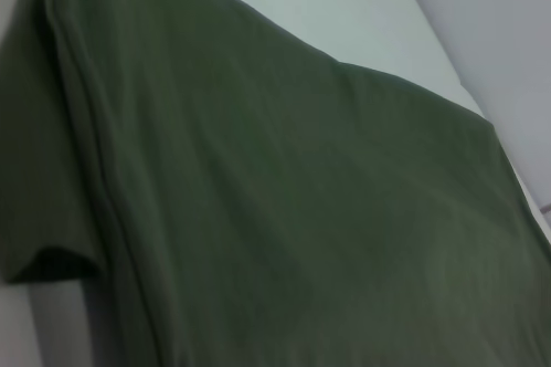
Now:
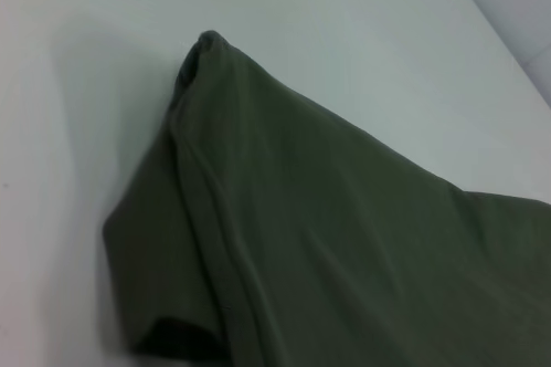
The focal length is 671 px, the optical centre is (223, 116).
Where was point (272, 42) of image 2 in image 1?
out of view
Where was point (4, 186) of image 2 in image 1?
out of view
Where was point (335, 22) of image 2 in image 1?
out of view
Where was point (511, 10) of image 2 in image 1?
out of view
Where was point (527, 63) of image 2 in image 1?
out of view
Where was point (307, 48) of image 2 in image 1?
out of view
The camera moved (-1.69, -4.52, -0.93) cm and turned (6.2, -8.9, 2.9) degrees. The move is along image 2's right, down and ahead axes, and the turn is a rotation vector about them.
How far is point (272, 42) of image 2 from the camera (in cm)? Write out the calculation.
Same point in image 1: out of view, so can't triangulate
Depth ≈ 42.9 cm
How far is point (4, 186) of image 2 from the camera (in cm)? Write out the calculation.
Same point in image 1: out of view, so can't triangulate
Depth ≈ 21.5 cm
